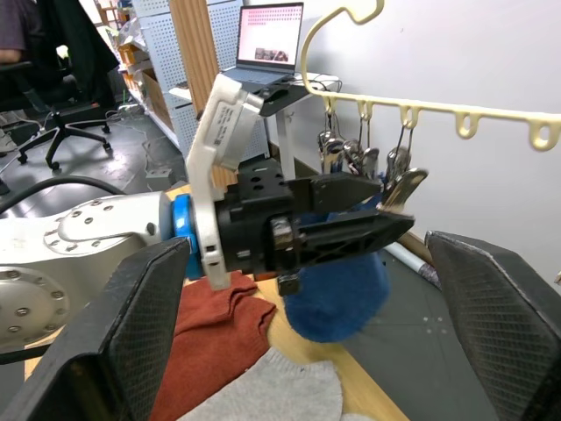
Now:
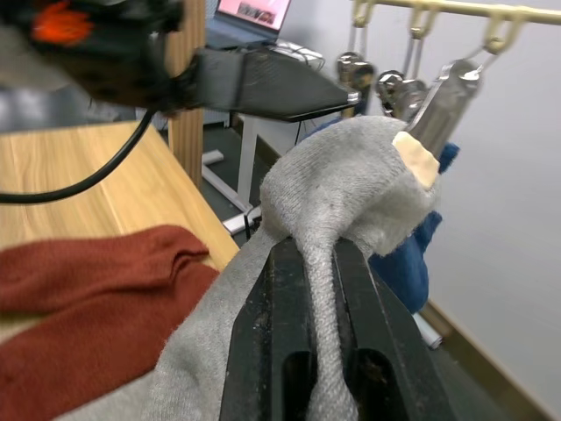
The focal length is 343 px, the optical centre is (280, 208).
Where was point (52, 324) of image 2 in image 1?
hidden
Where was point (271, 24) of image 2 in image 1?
[286, 61]
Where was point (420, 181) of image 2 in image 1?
moved
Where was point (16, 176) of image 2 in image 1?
hidden
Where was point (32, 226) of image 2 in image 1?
hidden
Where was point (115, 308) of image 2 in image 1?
[192, 342]
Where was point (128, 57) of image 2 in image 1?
moved
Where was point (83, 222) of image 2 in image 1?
hidden
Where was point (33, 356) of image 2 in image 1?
hidden
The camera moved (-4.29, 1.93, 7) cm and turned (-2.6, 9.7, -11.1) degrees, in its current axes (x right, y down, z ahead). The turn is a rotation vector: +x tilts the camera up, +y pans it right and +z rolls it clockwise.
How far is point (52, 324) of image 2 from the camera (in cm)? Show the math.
In image 1: hidden, so can't triangulate
Estimated depth ≈ 24.4 cm
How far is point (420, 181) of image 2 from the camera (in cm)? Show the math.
In image 1: it moved, so can't triangulate
Estimated depth ≈ 9.3 cm
